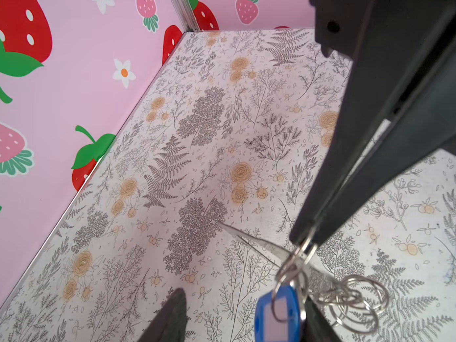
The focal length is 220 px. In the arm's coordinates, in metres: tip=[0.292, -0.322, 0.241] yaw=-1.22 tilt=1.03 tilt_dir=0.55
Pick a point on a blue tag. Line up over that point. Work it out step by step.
Blue tag: at (276, 336)
Where the gripper would land: (293, 308)
Gap right in the picture ~ 0.016 m (measured in the arm's xy plane; from this camera angle, the point appears left of the landing spot)
Gap up in the picture ~ -0.011 m
Picture right, in the arm's axes = (cos(yaw), sin(yaw)) = (cos(-1.22), sin(-1.22)) = (0.344, -0.939)
Picture up, in the arm's axes = (-sin(yaw), cos(yaw)) = (0.939, 0.344)
Move = gap right * picture right + gap up * picture up = 0.016 * (0.344, -0.939) + (-0.011) * (0.939, 0.344) = (-0.005, -0.019) m
New position = tip + move = (0.292, -0.322) + (-0.005, -0.019) = (0.287, -0.341) m
Distance to move = sqrt((-0.005)**2 + (-0.019)**2) = 0.01965 m
Lined up before the move (within 0.02 m)? 0.01965 < 0.02, so yes
